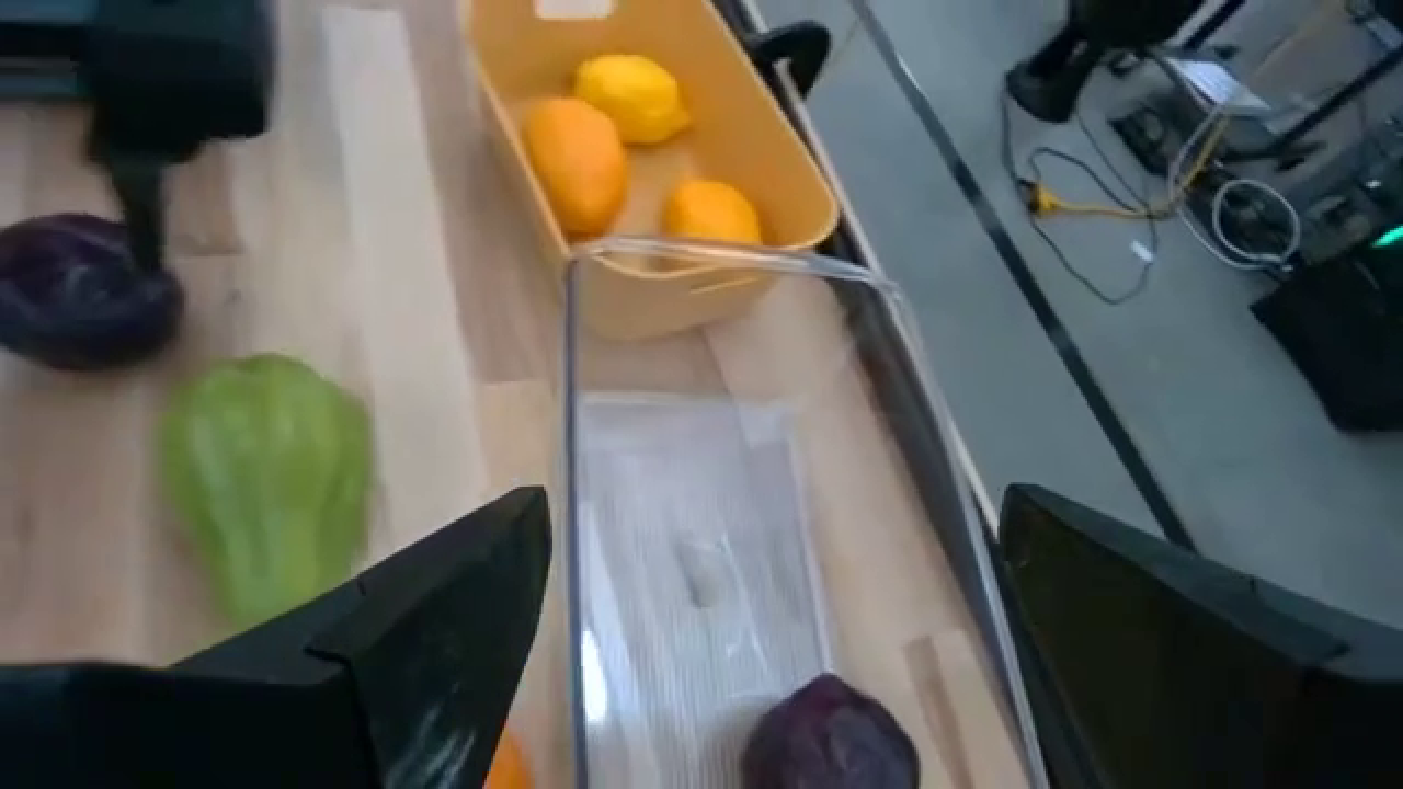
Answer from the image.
1. With a barrier placed midway between the dark purple fruit at (829, 744) and the orange fruit at (573, 141), which side of it in the image, right or left, would the arm reach to grab the dark purple fruit at (829, 744)?
right
2. In the camera's view, should the gripper head right or left to get from the dark purple fruit at (829, 744) to the green squash?
left
3. Does moving the green squash to the image centre require increasing its x-coordinate?
yes
